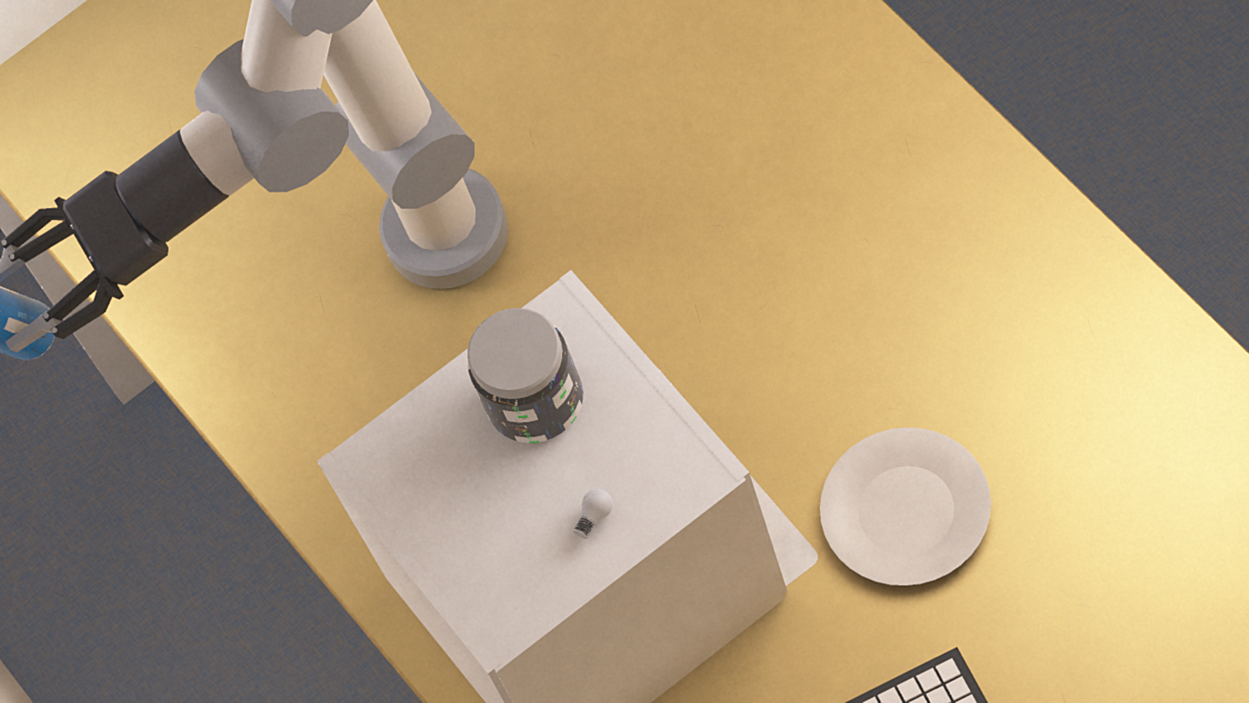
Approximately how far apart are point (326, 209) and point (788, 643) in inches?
25.51

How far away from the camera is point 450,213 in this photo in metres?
3.27

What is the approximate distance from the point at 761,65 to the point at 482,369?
2.097 feet

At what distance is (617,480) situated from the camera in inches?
115.13

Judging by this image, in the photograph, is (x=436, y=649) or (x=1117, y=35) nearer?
(x=436, y=649)

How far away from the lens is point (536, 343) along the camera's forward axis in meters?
2.88

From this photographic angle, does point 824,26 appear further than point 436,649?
Yes

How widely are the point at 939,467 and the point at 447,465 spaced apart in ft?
1.58

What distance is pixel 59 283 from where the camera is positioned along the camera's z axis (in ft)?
12.68

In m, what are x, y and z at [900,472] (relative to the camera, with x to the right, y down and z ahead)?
(0.250, 0.109, 3.175)

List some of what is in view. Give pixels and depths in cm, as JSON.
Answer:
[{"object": "jar", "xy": [525, 376], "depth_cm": 286.7}]

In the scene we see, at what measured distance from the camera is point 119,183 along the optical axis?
9.676 feet

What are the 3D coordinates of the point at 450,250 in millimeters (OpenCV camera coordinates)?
(-164, -96, 3314)

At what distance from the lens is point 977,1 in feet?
13.70

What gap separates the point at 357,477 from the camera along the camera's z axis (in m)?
2.96

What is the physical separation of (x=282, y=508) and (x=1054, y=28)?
1.32 meters

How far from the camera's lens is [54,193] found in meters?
3.45
